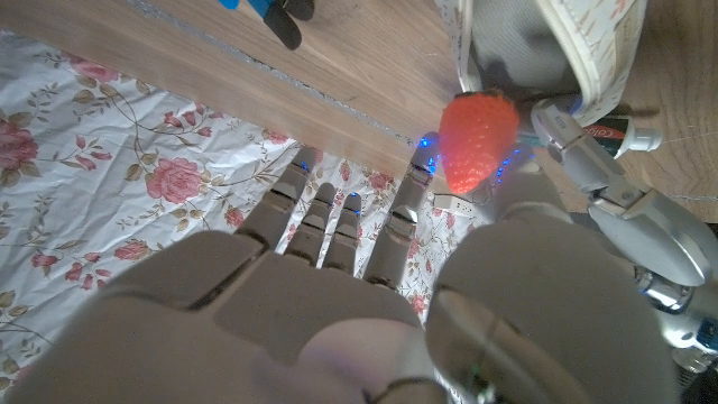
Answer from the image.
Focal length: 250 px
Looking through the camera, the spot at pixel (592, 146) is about 14.4 cm away.
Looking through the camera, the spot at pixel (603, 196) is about 14.3 cm away.
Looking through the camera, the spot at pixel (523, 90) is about 21.7 cm away.
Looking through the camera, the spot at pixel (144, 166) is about 42.9 cm away.
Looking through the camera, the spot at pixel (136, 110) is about 42.2 cm away.
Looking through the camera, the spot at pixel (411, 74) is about 24.1 cm away.
